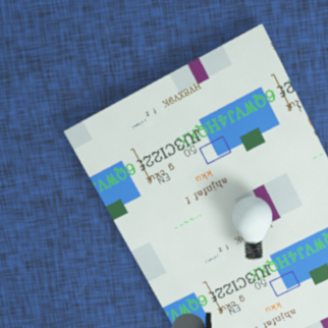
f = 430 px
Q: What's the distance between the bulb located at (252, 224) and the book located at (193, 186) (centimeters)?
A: 4.9 centimeters
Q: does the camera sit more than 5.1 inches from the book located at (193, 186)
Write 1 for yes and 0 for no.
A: 1
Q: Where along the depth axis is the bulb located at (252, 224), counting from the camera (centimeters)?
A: 25.9 centimeters
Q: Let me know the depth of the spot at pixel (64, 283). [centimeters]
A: 31.6 centimeters
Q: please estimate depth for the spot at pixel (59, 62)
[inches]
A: 11.7 inches
